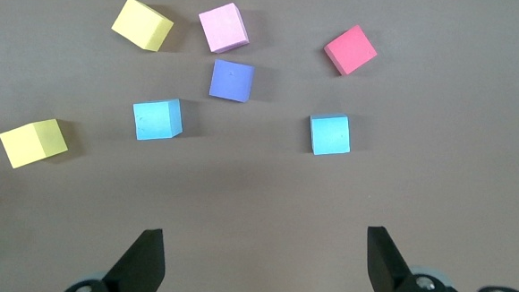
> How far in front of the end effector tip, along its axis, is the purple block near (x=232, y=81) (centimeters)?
41.2 cm along the approach axis.
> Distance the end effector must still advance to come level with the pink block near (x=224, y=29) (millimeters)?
Approximately 415 mm.
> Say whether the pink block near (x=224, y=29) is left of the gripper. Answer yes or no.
Yes
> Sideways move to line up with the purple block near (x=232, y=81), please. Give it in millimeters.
77 mm to the left.
